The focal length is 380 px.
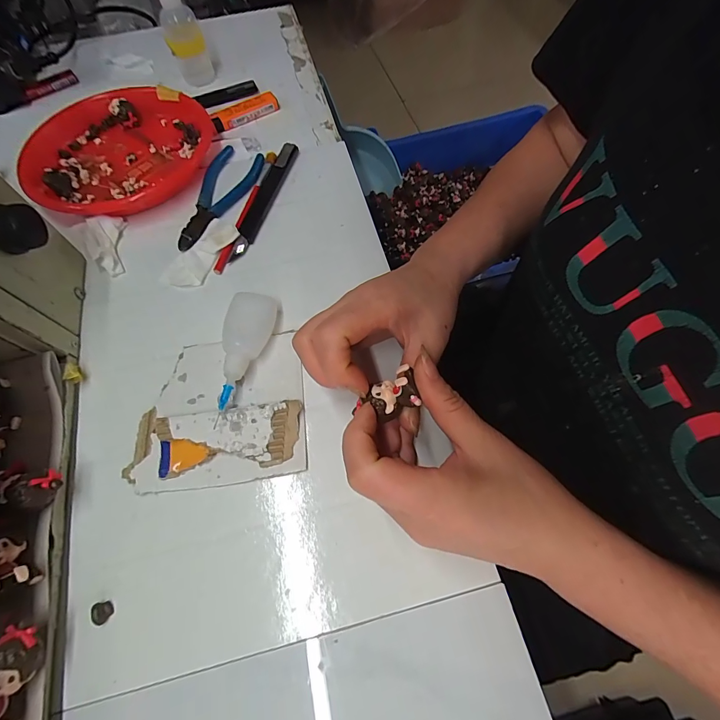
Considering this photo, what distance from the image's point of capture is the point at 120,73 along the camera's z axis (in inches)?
17.03

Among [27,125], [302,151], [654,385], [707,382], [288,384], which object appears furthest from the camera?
[27,125]

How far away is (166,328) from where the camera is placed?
0.304 m

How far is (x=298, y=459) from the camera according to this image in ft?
0.853

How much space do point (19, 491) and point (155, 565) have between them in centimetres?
8.8

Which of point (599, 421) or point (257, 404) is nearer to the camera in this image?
point (599, 421)

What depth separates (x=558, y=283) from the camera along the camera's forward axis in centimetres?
22.0

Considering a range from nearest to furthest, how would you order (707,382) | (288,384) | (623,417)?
1. (707,382)
2. (623,417)
3. (288,384)

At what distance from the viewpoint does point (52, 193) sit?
334 millimetres

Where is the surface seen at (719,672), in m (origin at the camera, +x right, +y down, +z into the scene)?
(0.168, 0.145, 0.192)

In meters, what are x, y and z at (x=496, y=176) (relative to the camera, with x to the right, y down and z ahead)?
(0.118, -0.161, 0.322)

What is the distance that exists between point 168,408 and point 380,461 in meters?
0.169

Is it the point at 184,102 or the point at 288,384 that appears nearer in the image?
the point at 288,384

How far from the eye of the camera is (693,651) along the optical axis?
7.58 inches

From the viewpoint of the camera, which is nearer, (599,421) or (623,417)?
(623,417)

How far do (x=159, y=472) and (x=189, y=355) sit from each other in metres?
0.086

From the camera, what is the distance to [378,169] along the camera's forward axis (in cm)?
78.2

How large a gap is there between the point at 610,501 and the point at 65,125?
570 millimetres

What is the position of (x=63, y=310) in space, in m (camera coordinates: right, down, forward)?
(-0.227, -0.039, 0.283)

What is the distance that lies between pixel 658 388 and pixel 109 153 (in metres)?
0.493

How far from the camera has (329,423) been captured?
0.273 meters

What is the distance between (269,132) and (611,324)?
1.231 feet

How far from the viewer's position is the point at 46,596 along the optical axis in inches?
8.68
